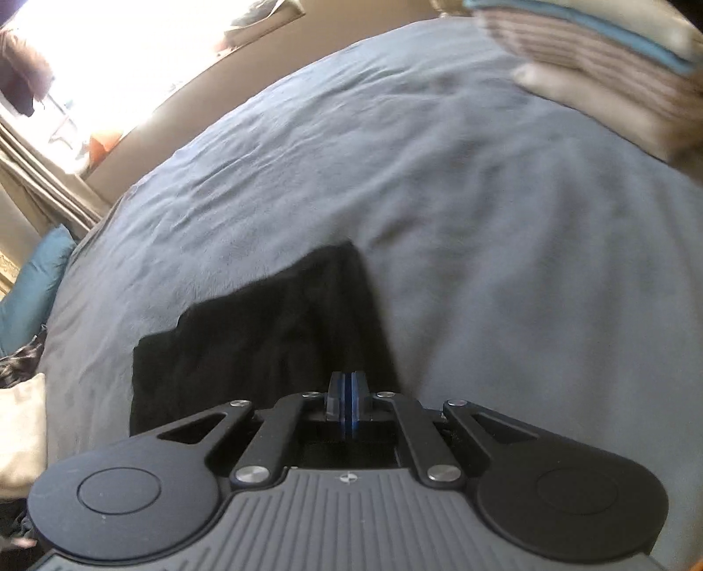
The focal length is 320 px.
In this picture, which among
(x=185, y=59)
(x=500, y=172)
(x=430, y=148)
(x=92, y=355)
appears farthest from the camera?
(x=185, y=59)

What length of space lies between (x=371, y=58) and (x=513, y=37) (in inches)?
14.32

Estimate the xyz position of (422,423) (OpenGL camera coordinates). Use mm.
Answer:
(19, -31, -78)

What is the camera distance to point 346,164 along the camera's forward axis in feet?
1.047

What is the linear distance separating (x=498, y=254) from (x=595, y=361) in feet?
0.292

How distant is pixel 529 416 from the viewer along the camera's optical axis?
136 millimetres

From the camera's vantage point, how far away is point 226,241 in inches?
13.29

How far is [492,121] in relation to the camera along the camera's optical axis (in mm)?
266

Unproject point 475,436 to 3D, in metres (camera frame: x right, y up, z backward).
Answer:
(0.030, -0.033, -0.071)

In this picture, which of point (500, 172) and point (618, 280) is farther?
point (500, 172)

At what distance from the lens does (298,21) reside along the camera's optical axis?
1048 millimetres

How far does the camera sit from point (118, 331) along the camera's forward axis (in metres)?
0.352

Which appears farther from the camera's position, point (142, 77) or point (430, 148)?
point (142, 77)

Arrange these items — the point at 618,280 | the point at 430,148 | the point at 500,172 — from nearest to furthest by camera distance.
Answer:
the point at 618,280
the point at 500,172
the point at 430,148

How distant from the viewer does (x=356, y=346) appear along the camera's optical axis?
189mm

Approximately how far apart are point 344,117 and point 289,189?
0.477 ft

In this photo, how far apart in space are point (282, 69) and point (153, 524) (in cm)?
158.9

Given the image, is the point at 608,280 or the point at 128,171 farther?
the point at 128,171

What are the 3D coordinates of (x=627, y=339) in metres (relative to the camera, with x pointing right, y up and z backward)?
(0.146, -0.021, -0.127)

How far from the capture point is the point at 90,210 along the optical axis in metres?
1.259

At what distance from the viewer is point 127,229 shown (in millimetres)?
587

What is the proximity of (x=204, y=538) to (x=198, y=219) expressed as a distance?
439mm

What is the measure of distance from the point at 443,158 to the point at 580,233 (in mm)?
138
